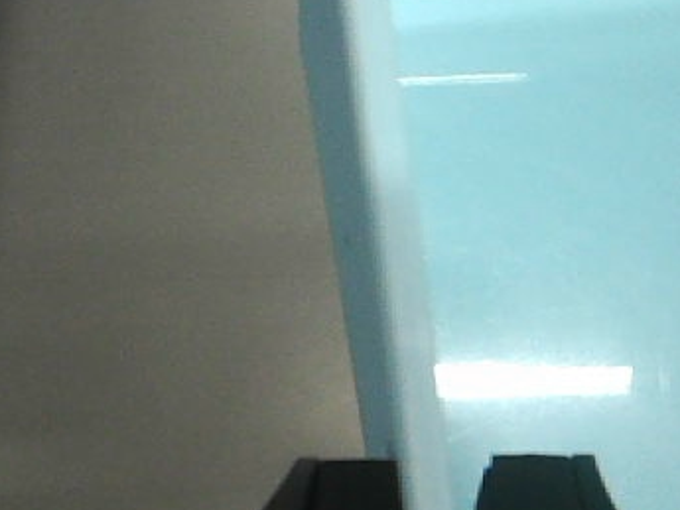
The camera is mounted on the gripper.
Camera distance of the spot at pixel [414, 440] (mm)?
about 95 mm
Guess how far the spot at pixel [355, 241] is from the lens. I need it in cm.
about 12.4 cm
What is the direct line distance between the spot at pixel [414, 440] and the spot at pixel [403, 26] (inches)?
about 6.1 in
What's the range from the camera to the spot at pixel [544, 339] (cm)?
about 19.6 cm
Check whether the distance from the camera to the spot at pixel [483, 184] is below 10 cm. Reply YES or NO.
NO
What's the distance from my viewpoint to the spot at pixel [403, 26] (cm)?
about 23.3 cm
